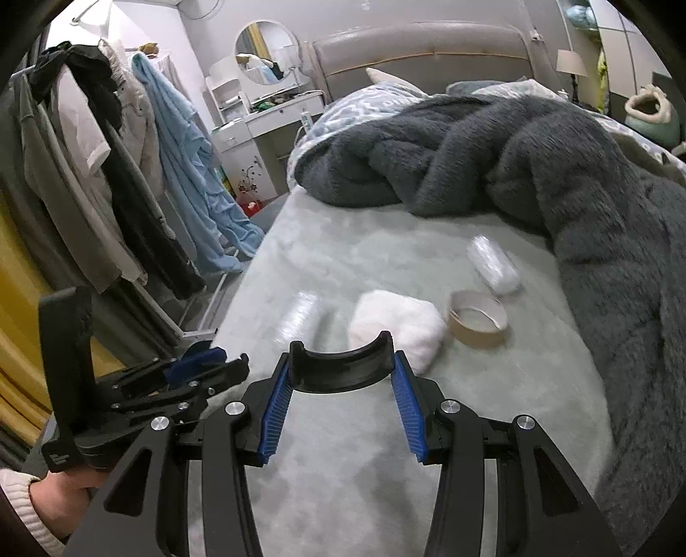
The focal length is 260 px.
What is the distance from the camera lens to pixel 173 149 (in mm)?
804

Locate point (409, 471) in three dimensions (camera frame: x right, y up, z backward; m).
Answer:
(0.043, -0.117, -0.135)

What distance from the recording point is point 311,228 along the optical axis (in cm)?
40.9

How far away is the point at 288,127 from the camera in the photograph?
4.925ft

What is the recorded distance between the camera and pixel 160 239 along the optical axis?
1.906 ft

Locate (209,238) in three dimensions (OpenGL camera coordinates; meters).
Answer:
(-0.619, 0.236, -1.103)

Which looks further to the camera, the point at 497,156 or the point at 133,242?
the point at 133,242

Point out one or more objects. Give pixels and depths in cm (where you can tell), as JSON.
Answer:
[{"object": "roll", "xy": [297, 317], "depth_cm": 23.2}, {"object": "dresser", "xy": [274, 124], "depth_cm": 132.5}, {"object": "ring", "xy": [478, 330]}, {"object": "wad", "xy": [398, 321], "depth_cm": 18.4}, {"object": "clothes rack", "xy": [107, 171]}]

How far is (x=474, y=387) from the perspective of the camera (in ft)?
0.53

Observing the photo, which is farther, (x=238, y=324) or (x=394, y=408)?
(x=238, y=324)

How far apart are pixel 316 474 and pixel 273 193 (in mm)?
1752

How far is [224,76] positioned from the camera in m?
1.25

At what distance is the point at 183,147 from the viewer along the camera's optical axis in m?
0.82

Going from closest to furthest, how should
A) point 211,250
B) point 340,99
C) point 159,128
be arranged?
point 159,128 → point 211,250 → point 340,99

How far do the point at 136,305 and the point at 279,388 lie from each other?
3.434ft

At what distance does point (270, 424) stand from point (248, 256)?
134.3 cm

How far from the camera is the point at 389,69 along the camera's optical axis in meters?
1.15

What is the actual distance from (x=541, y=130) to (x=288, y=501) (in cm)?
36.7
